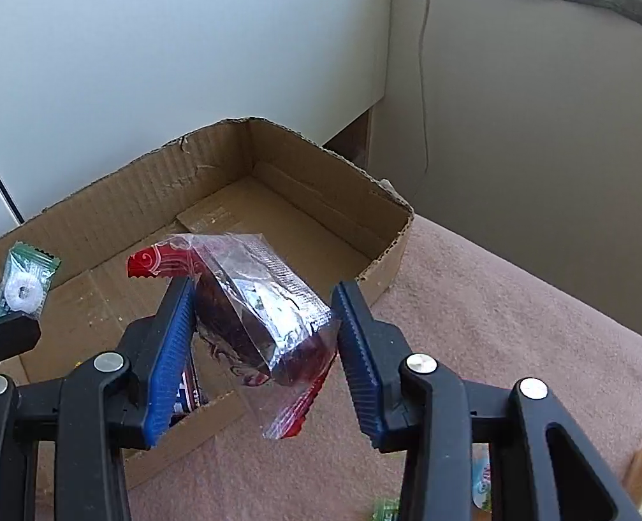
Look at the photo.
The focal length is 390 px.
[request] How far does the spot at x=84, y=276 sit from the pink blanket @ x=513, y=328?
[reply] 30.3 cm
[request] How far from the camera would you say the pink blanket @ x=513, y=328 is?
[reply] 24.4 cm
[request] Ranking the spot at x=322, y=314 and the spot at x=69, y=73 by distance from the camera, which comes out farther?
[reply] the spot at x=69, y=73
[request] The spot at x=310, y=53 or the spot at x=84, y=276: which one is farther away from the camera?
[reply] the spot at x=310, y=53
